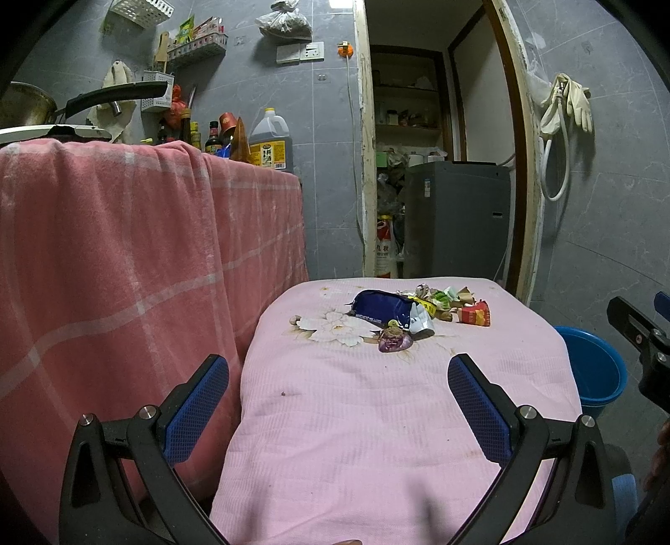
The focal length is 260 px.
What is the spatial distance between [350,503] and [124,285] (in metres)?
0.211

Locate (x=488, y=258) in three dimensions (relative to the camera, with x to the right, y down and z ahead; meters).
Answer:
(0.837, -0.133, 1.235)

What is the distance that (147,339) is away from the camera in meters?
0.147

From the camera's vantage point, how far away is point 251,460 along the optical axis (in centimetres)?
16.1

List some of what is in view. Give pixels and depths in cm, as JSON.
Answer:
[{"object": "pink quilted cloth", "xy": [376, 420], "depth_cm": 19.8}, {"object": "red packet", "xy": [475, 314], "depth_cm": 31.8}, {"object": "dark blue foil bag", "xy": [379, 310], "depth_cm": 34.5}, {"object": "pink checked towel", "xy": [125, 259], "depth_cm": 12.9}, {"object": "purple scrap", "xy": [394, 341], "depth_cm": 29.0}]

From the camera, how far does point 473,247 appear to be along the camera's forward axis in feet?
3.992

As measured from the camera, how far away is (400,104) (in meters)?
1.731

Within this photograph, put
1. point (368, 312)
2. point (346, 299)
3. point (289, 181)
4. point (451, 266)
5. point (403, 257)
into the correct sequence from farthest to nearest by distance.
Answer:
point (403, 257) → point (451, 266) → point (289, 181) → point (346, 299) → point (368, 312)

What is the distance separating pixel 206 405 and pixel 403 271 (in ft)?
5.739

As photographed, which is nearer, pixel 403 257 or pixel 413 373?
pixel 413 373

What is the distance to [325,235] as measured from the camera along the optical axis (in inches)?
34.01

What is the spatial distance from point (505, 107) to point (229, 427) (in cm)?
176.4

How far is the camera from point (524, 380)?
0.707 ft

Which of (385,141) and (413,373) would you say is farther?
(385,141)

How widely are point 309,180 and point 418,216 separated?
2.668 feet

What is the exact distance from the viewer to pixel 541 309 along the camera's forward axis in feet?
2.948

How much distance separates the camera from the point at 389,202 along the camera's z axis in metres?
1.748

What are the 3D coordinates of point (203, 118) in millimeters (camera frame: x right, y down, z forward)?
(-495, -613, 716)
